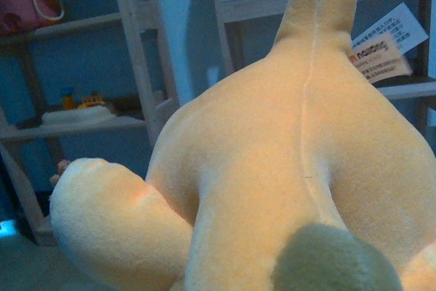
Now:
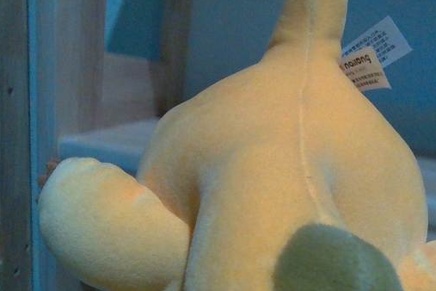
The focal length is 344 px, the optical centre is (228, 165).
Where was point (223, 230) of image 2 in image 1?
moved
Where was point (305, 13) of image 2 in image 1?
moved
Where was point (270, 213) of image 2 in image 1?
moved
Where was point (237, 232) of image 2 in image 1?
moved
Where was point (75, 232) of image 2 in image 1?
moved
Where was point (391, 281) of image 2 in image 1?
on the gripper
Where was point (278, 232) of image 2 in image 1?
moved
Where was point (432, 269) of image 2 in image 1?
moved
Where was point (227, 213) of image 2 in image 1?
moved
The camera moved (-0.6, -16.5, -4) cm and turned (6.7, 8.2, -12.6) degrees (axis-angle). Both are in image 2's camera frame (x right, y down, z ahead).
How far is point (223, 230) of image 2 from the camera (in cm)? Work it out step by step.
Match in image 1: it moved, so can't triangulate
Depth by eye ≈ 7.2 cm
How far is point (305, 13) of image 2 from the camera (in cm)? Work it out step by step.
Match in image 1: it moved, so can't triangulate
Depth by eye ≈ 14.0 cm
